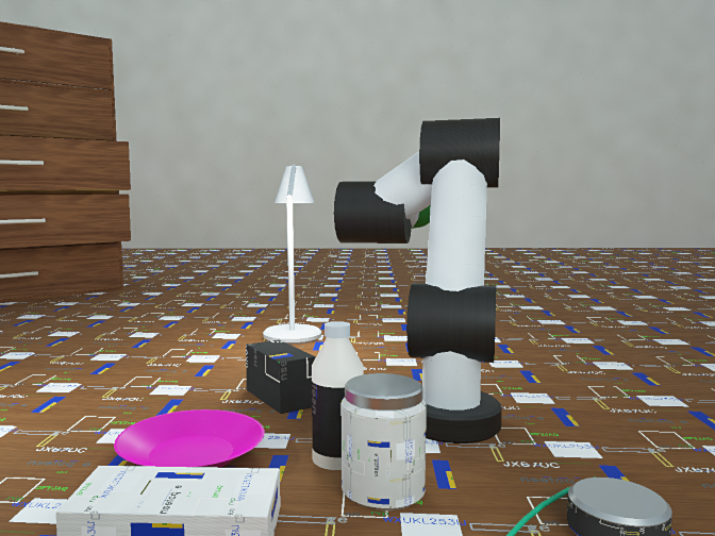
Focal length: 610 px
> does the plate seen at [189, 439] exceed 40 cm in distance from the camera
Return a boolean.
True
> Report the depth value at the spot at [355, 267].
Approximately 260.5 cm.
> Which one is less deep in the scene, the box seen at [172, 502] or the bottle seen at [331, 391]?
The box.
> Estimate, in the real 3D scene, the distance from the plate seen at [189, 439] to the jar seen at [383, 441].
Approximately 29.5 cm.
